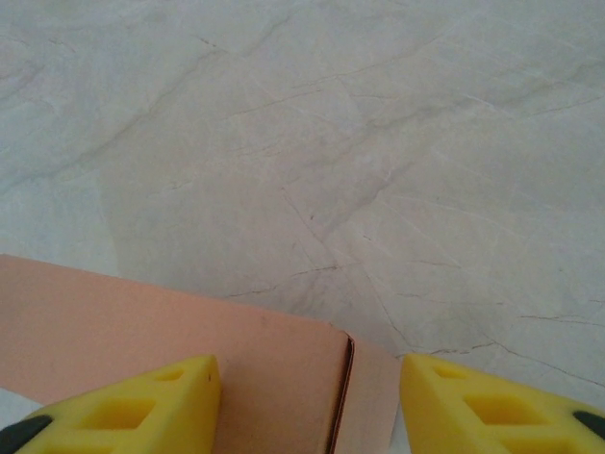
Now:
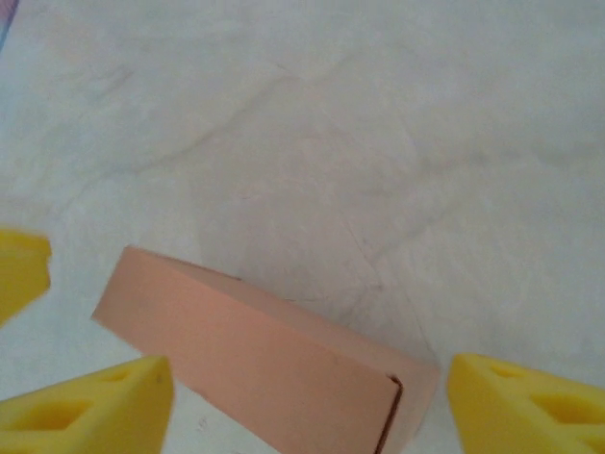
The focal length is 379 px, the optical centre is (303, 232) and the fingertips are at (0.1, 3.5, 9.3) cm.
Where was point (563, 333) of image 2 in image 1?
[541, 291]
